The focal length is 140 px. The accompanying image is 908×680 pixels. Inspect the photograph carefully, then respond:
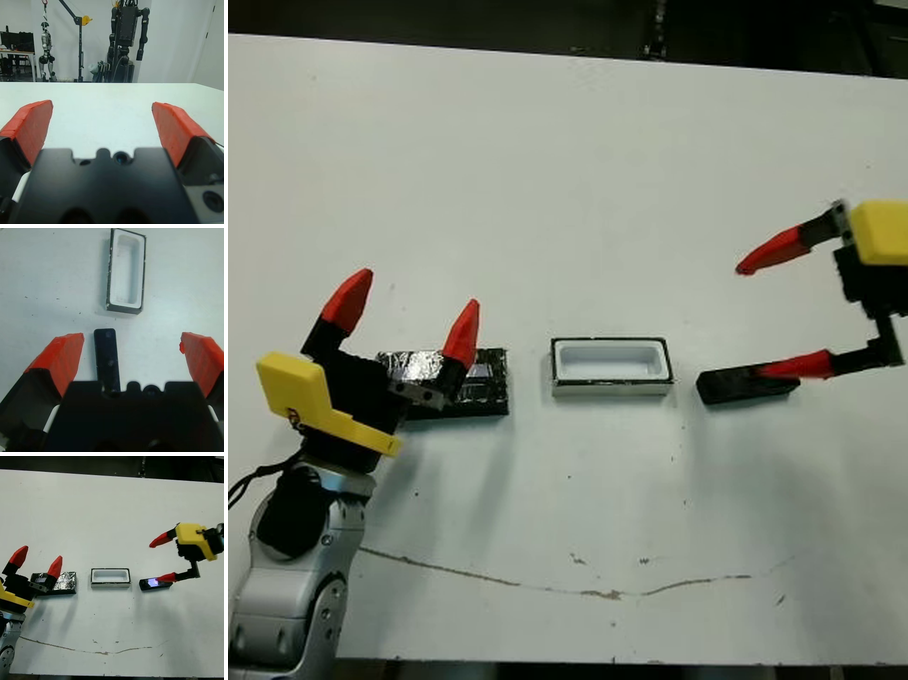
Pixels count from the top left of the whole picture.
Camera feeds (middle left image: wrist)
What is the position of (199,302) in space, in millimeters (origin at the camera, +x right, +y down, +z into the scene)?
(143, -63, 217)

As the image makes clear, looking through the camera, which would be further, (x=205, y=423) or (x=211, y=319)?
(x=211, y=319)

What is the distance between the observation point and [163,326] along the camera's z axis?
20.7cm

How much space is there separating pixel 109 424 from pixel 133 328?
6.60 inches

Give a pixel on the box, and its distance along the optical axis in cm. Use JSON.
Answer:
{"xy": [125, 271], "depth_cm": 20.3}

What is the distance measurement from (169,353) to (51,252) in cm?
21.2

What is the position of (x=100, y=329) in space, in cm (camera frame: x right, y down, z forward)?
(-1.4, -1.3, 18.4)

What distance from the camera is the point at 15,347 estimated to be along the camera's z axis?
18.6cm

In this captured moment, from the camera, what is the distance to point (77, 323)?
0.195 m

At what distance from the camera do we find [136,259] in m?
0.193

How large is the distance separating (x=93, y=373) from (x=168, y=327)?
0.131m

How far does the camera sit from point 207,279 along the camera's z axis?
0.221 meters

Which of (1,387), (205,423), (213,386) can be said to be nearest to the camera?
(205,423)

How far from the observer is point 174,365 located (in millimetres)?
206

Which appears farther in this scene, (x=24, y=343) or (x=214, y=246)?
(x=214, y=246)

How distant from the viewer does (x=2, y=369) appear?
7.17 inches

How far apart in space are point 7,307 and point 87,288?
0.325 ft

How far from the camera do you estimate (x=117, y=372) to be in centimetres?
18.1
